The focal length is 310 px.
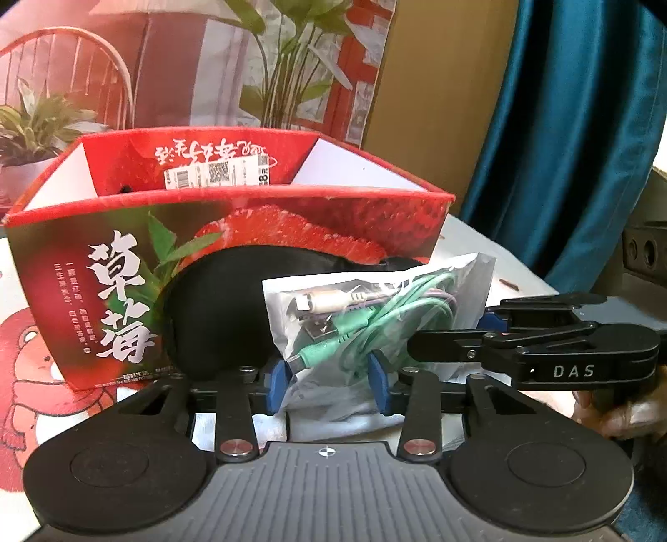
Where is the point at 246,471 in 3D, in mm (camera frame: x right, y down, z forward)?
(-16, 37, 51)

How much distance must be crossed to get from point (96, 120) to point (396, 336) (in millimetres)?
595

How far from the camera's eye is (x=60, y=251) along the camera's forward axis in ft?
0.354

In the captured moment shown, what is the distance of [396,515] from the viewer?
4.0 cm

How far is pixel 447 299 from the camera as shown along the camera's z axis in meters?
0.171

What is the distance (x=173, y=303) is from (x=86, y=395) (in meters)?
0.105

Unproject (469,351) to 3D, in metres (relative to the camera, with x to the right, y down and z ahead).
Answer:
(0.077, 0.039, 0.155)

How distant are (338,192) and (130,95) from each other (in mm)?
503

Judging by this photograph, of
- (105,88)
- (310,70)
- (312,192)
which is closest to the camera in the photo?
(312,192)

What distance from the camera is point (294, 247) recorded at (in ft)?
0.576

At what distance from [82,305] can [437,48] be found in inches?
31.31

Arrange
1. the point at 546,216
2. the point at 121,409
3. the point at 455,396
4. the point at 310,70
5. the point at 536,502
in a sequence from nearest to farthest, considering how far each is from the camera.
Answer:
the point at 536,502, the point at 121,409, the point at 455,396, the point at 546,216, the point at 310,70

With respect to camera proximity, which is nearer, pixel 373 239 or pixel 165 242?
pixel 165 242

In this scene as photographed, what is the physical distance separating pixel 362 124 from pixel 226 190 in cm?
63.1

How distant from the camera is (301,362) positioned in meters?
0.138

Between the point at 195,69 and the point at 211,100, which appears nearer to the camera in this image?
the point at 195,69

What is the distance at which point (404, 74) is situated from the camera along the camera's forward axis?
598mm

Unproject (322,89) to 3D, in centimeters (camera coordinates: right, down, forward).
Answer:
(-1.1, -40.4, 57.5)

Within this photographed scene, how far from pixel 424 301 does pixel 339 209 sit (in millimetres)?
73

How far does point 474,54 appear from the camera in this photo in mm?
537

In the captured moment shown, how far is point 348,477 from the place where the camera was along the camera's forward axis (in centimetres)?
5.1

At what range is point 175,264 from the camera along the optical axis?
0.488 feet

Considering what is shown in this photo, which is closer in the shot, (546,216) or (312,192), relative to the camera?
(312,192)
